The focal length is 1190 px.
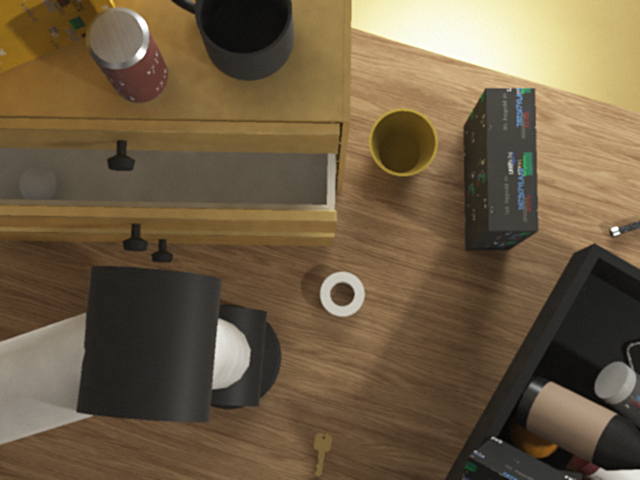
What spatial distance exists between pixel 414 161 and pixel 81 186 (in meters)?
0.451

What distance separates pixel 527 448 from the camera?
4.784 feet

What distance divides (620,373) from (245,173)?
510 millimetres

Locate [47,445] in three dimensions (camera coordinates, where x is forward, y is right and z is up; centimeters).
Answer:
(151.8, -34.6, -26.1)

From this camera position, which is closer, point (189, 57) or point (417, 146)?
point (189, 57)

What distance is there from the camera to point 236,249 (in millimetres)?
1546

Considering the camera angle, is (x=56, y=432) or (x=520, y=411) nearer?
(x=520, y=411)

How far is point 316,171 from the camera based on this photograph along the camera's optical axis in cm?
133.0

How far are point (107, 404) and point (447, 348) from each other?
0.748 metres

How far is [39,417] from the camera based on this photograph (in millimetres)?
907

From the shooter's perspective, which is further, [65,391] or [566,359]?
[566,359]

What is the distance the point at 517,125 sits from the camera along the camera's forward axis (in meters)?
1.350

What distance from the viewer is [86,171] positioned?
1.330 meters

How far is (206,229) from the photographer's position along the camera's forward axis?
1312 millimetres

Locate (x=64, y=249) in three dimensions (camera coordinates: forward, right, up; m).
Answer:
(1.546, -0.331, -0.012)

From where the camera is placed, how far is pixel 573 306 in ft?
5.035

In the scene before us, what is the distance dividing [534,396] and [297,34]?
1.765 feet
